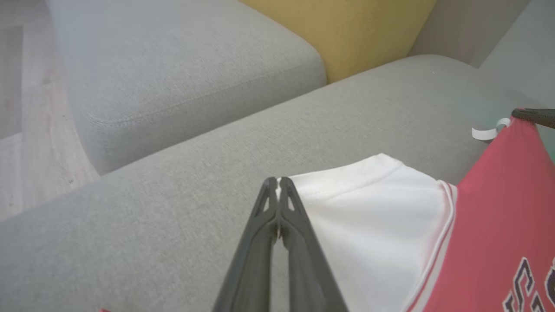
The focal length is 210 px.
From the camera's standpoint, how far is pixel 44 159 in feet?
2.144

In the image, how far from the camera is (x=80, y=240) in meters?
0.182

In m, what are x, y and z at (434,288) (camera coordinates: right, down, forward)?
(0.130, 0.102, 0.170)

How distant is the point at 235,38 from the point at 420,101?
0.401 m

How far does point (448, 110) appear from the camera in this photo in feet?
1.117

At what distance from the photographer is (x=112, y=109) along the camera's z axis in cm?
33.6

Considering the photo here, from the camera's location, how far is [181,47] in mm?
425

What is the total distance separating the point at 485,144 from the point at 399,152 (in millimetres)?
149

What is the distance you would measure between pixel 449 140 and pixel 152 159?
399 mm

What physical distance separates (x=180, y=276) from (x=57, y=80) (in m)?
1.275

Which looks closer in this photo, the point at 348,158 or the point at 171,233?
the point at 171,233

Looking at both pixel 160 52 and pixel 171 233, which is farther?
pixel 160 52

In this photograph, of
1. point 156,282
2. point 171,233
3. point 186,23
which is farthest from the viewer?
point 186,23

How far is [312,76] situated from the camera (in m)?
0.531

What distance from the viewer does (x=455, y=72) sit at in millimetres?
468

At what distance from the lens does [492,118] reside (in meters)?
0.342

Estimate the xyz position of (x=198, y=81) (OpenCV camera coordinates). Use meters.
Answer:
(-0.146, -0.156, 0.390)

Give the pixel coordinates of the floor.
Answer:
[26,130]
